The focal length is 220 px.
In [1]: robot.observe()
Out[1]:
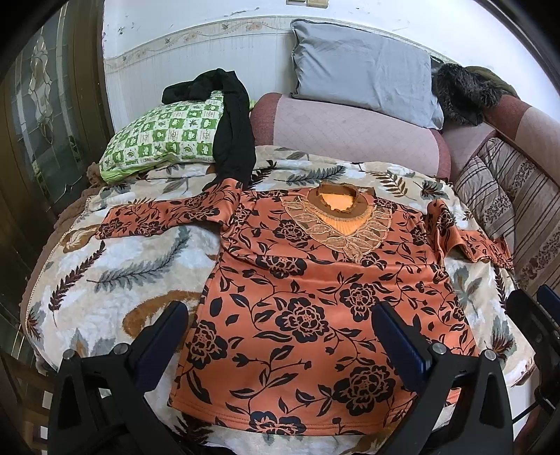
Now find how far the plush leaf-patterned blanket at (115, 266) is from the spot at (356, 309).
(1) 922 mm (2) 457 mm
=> 2
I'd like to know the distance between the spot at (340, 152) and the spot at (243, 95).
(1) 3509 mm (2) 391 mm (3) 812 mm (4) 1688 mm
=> 2
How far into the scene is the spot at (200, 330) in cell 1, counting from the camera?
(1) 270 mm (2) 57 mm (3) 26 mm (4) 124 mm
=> 1
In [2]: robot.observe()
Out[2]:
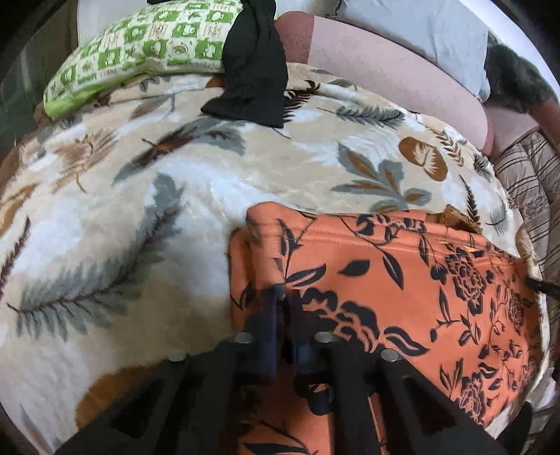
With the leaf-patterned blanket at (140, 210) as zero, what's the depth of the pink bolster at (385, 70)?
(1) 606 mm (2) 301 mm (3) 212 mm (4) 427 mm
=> 3
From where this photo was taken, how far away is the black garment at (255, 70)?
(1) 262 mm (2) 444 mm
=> 1
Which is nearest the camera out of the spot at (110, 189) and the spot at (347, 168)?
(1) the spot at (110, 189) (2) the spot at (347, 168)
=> 1
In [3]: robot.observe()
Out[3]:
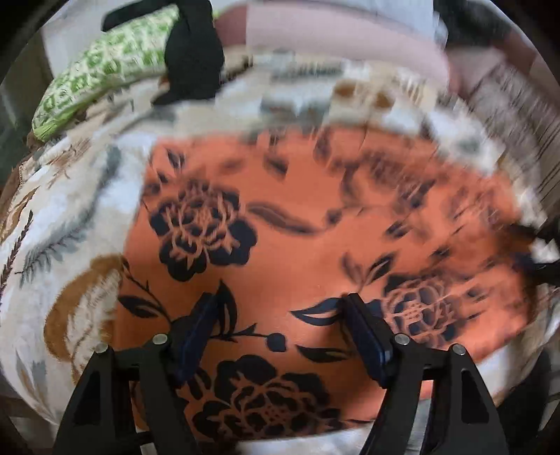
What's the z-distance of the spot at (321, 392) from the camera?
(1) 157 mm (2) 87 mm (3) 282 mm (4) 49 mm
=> 2
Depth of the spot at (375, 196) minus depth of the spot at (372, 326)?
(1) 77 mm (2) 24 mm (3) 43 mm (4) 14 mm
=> 1
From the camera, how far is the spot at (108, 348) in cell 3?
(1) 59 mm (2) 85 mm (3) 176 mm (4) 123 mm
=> 1
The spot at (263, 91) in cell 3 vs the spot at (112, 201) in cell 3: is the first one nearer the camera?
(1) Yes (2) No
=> 2
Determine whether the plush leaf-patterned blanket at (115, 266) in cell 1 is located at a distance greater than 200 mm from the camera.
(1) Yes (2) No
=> 1
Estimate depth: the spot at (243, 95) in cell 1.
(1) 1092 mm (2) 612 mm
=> 2
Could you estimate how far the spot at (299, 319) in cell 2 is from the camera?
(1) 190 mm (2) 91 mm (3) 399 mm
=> 2
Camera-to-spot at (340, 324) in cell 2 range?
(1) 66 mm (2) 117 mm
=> 2
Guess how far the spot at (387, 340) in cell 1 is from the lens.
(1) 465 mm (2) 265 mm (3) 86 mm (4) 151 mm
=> 3
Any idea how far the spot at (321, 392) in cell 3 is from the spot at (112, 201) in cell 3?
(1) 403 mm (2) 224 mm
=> 2
